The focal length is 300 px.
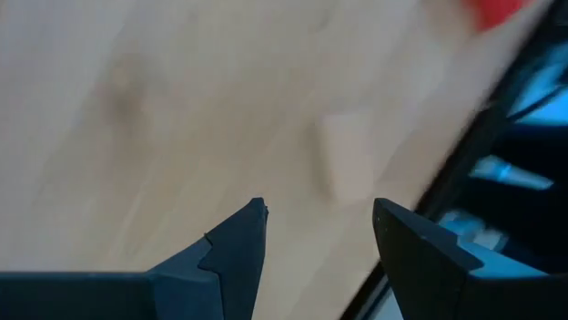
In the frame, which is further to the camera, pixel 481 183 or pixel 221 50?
pixel 481 183

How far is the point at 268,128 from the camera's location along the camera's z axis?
0.192 metres

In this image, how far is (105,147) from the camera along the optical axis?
0.169 meters

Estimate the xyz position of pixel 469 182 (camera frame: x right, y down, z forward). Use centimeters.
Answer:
(15.4, 1.9, 24.1)

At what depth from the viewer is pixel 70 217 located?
0.568 ft

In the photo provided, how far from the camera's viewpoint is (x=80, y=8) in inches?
5.87

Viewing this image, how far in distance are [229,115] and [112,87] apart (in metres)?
0.065

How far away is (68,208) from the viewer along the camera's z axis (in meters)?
0.172

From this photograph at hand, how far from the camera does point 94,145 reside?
0.548ft

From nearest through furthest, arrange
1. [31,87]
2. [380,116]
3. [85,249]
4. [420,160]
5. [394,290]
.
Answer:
[394,290] → [31,87] → [85,249] → [380,116] → [420,160]

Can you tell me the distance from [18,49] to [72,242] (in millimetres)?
109

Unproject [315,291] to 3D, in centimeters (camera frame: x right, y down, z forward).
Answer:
(2.6, 10.7, 24.0)

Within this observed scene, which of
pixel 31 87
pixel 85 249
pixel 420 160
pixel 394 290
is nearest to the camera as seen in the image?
pixel 394 290

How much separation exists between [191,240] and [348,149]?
125 millimetres

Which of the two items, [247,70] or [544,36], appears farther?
[544,36]

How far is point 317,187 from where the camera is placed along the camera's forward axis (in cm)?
21.4

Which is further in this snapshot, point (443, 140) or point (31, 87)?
point (443, 140)

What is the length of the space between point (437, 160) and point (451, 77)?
6.5 cm

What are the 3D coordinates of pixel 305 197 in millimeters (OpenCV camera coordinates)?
(16, 27, 214)

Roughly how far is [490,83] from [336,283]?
0.206 m

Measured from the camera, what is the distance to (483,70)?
0.228 m

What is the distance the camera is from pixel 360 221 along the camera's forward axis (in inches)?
9.20

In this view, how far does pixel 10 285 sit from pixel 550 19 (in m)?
0.323
